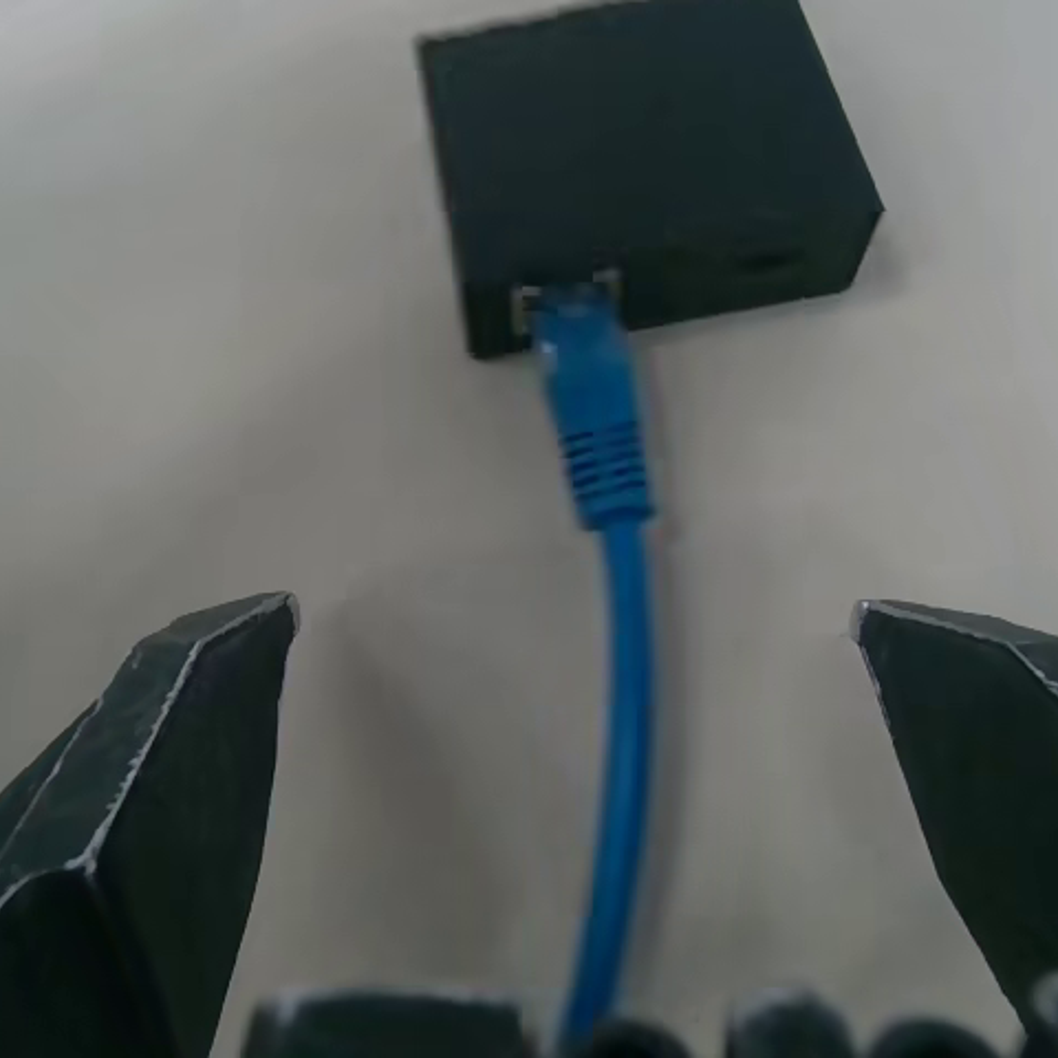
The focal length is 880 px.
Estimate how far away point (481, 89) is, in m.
0.120
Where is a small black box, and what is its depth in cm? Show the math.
Pixel: (666, 142)
Edge pixels: (443, 199), (846, 124)
Span in the image = √((846 − 443)² + (199 − 124)²) = 410 px
Real span ≈ 5.5 cm
Distance from the camera = focal length × real span ÷ span in the image = 880 × 5.5 ÷ 410 = 11.8 cm
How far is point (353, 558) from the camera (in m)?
0.114
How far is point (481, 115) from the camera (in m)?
0.119
